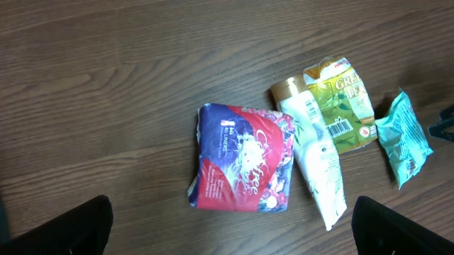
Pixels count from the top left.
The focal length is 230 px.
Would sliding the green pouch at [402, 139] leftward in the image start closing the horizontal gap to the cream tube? Yes
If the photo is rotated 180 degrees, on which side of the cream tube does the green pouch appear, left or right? Left
